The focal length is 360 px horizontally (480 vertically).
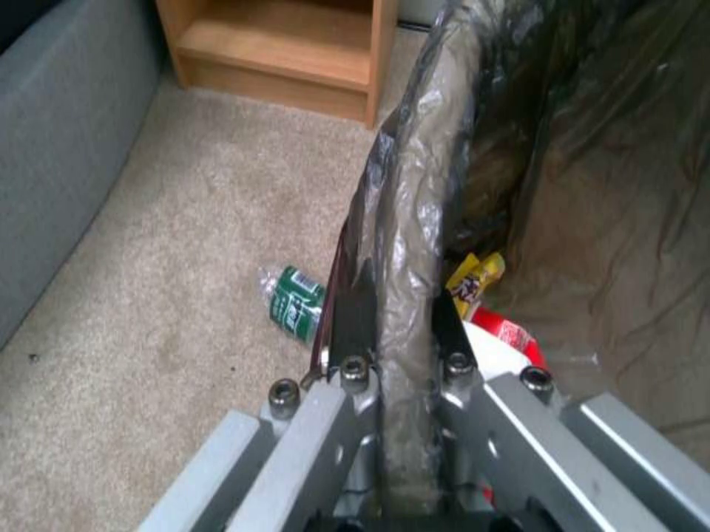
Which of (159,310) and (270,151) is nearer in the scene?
(159,310)

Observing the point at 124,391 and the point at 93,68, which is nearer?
the point at 124,391

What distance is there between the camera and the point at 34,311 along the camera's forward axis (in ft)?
1.505

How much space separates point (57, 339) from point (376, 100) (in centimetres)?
55.5

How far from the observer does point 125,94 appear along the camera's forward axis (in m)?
0.577

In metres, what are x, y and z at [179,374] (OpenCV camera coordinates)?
(-0.208, 0.095, 0.430)

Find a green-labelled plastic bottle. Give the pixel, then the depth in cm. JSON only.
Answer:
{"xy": [293, 304], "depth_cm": 44.4}

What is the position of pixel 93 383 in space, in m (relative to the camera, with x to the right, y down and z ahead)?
(-0.306, 0.101, 0.421)

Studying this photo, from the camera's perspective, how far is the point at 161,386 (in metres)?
0.423

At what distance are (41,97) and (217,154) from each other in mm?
234

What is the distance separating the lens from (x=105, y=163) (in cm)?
54.9

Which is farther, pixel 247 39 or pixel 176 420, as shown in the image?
pixel 247 39

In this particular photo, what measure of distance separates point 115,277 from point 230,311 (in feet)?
0.555

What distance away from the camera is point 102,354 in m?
0.438

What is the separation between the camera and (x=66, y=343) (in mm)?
442

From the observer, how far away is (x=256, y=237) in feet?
1.771

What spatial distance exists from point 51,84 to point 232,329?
32.7cm

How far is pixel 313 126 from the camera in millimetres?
671
